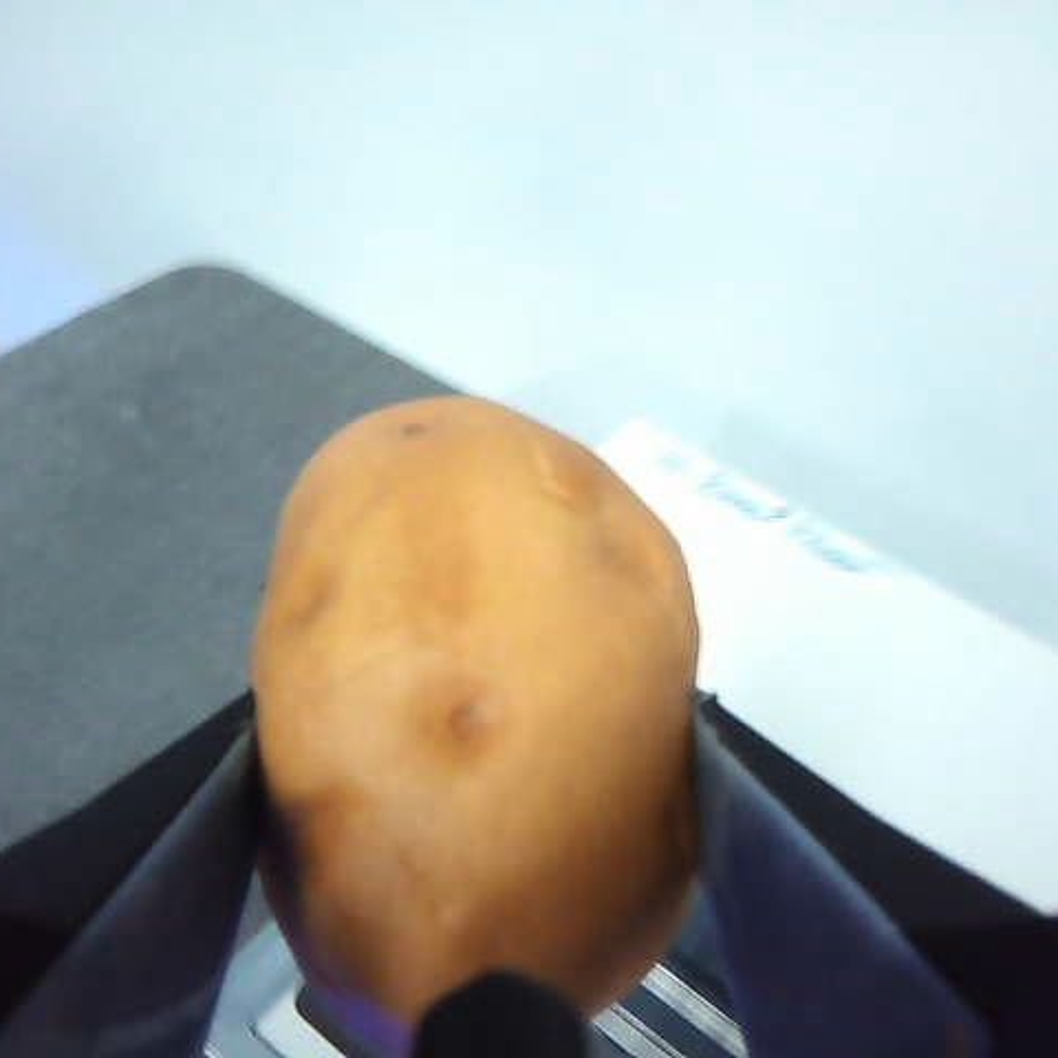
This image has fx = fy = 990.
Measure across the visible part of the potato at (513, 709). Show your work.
Physical size ~ 5.0 cm
Endpoints: (256, 709), (688, 709)
Apparent size = 688 - 256 = 432 px
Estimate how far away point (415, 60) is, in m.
0.699
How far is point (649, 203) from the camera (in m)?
0.662
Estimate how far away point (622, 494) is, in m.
0.125
